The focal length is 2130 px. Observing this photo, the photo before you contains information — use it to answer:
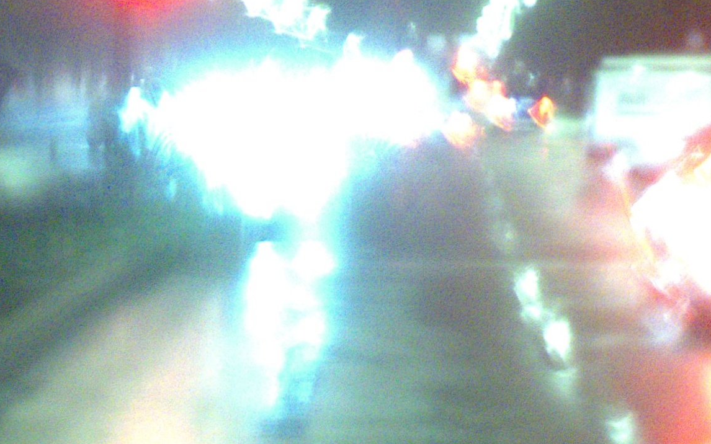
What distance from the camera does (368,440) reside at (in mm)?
9658

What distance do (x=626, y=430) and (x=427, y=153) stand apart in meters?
47.2

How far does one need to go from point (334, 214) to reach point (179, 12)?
33736mm

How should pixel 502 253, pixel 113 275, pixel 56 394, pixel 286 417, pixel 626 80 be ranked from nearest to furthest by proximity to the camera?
1. pixel 286 417
2. pixel 56 394
3. pixel 113 275
4. pixel 502 253
5. pixel 626 80

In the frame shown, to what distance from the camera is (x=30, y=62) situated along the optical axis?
17053 millimetres

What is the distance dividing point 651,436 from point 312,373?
8.64 ft

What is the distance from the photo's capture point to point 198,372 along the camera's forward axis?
39.6 ft

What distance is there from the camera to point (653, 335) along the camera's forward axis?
1359 centimetres

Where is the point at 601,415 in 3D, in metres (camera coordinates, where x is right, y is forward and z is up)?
(1.20, 10.45, -0.94)

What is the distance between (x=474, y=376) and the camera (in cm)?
1181

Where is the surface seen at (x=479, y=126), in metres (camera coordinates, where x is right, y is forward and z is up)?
(3.58, 61.22, 2.73)

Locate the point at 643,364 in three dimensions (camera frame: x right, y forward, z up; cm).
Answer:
(168, 1250, -83)

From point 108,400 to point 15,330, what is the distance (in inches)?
81.9

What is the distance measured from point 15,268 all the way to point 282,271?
2.42m

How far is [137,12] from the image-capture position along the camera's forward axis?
2340 cm

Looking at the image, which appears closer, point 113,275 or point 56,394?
point 56,394

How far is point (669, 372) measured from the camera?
40.2ft

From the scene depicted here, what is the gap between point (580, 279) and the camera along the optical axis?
58.9 feet

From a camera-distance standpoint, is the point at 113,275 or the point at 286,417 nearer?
the point at 286,417

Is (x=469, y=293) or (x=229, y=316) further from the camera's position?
(x=469, y=293)

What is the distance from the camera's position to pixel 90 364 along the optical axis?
12226 mm

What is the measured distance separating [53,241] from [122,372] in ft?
24.7

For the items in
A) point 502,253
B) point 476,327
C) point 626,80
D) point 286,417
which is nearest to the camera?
point 286,417
